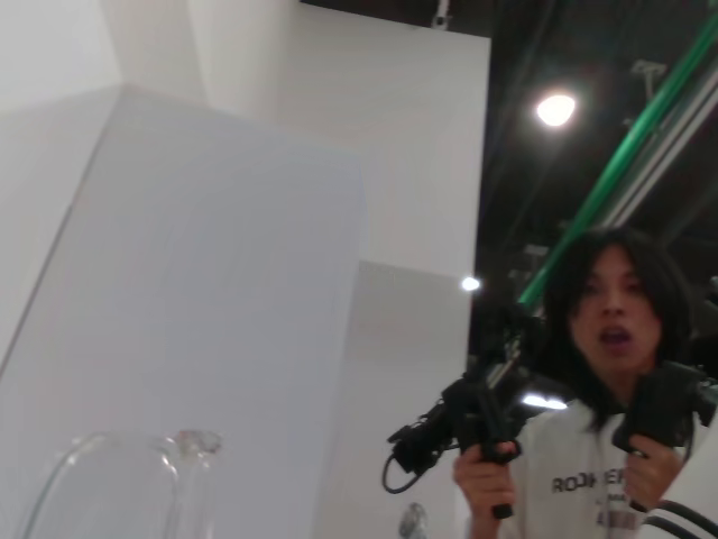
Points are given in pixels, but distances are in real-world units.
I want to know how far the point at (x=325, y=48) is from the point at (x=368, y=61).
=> Approx. 0.17 metres.
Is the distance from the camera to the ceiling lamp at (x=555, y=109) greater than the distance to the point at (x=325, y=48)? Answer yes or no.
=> Yes.
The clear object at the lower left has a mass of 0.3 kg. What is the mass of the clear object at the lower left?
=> 0.3 kg
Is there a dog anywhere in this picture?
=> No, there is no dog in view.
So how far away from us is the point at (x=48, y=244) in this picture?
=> Approx. 0.89 metres.
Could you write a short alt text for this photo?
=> A person with long dark hair holds black handheld devices beside tall pale panels.
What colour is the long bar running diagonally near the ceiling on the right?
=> Green
